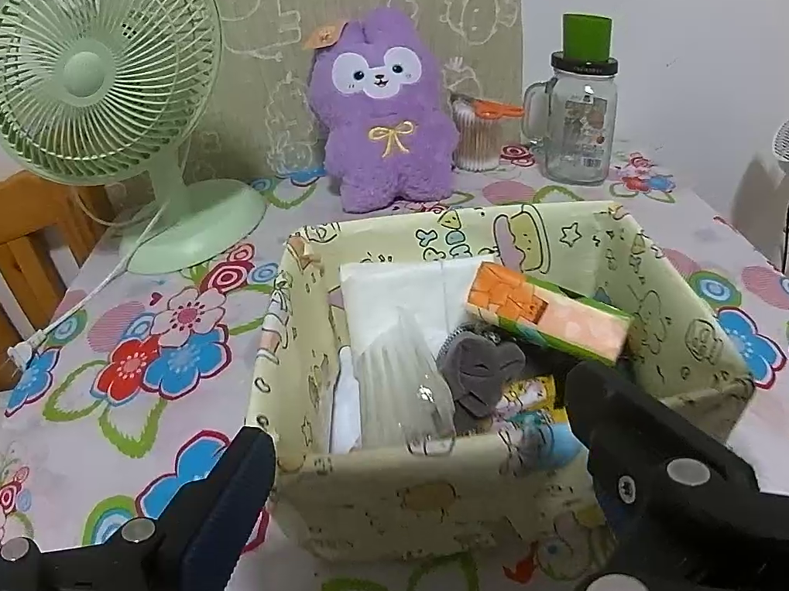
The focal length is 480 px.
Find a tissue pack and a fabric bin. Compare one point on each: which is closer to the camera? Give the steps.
Tissue pack: pixel (550, 310), depth ≈ 20.4 cm
Fabric bin: pixel (417, 486), depth ≈ 14.7 cm
Compare the depths: 14.7 < 20.4
Answer: fabric bin
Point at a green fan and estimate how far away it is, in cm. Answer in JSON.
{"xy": [104, 76], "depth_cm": 26.0}
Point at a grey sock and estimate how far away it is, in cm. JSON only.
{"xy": [480, 377], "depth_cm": 20.9}
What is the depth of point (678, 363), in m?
0.206
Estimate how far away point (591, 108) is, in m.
0.450
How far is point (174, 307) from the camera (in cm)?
37.3
